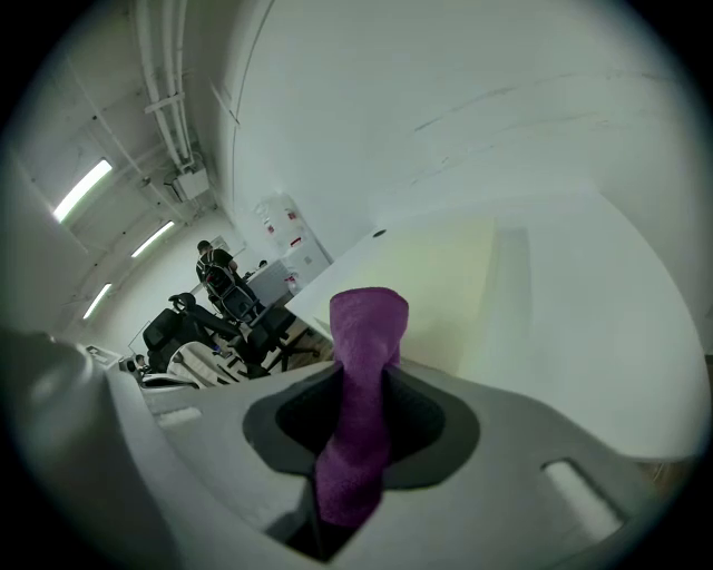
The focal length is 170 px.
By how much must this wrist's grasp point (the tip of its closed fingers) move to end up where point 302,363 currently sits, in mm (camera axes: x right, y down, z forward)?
(-526, 730, 1353)

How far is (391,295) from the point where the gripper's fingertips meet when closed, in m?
0.056

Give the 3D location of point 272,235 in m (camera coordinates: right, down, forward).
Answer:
(-0.749, -0.399, 1.340)

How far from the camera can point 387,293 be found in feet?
0.412

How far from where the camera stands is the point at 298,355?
156.5 centimetres

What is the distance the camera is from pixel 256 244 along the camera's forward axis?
3182mm

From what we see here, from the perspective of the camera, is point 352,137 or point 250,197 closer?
point 352,137

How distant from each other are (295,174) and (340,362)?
128.1 cm

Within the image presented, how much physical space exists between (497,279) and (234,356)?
1.311 m

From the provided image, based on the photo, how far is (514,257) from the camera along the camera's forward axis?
234mm

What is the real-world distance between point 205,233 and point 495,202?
5.891m

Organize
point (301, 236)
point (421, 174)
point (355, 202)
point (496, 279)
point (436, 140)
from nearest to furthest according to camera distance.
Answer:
point (496, 279) → point (436, 140) → point (421, 174) → point (355, 202) → point (301, 236)

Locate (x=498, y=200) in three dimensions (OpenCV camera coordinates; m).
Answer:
(0.446, -0.257, 0.414)

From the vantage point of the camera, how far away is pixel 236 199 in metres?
2.344

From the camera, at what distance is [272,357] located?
1570 mm

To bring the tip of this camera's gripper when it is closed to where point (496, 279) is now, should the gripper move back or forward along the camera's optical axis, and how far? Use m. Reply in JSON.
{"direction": "forward", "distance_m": 0.119}

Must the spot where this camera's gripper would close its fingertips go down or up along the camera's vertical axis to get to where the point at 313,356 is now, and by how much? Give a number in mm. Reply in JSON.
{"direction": "down", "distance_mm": 659}

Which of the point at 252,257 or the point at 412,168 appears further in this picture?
the point at 252,257

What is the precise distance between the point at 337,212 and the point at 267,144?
0.800 m

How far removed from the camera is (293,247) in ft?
4.504

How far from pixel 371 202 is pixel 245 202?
2.317 meters

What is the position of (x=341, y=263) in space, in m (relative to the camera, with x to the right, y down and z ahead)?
(-0.069, -0.073, 0.673)

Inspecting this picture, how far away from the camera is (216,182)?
264.9cm

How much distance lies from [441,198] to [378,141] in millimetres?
337

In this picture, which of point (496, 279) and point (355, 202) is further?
point (355, 202)

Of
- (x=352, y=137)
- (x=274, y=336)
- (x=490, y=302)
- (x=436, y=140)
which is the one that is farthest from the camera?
(x=274, y=336)

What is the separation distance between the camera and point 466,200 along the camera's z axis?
19.62 inches
